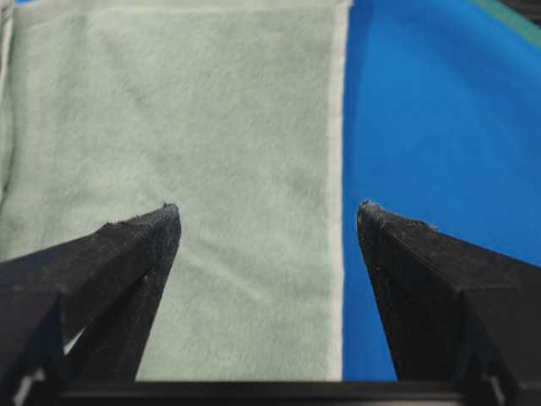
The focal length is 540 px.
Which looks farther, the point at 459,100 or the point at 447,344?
the point at 459,100

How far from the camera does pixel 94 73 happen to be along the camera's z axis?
39.3 cm

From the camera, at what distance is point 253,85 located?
14.39 inches

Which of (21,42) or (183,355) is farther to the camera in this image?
(21,42)

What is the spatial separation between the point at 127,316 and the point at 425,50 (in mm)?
283

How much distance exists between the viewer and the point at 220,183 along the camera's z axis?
1.093ft

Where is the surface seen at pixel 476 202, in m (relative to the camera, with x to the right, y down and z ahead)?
(0.122, 0.002, 0.304)

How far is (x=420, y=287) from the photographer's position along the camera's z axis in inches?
4.36

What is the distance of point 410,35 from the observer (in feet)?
1.16

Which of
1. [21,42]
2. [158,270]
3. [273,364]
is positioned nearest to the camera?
[158,270]

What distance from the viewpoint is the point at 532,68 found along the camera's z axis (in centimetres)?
31.9

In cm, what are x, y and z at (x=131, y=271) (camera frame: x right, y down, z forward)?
(-3.1, 1.7, 12.7)

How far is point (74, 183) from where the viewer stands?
36.6 centimetres

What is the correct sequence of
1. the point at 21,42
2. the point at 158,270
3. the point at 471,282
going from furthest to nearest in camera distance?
1. the point at 21,42
2. the point at 158,270
3. the point at 471,282

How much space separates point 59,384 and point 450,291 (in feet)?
0.23

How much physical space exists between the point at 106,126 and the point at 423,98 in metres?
0.21

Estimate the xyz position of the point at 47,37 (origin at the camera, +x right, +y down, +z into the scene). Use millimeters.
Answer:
(-163, -123, 409)

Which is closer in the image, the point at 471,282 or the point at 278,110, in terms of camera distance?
the point at 471,282

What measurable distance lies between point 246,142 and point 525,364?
27.7 centimetres

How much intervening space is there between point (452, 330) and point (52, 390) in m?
0.07

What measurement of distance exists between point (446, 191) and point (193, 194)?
151mm

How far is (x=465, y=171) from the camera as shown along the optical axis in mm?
312

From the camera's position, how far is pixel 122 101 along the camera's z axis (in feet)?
1.25
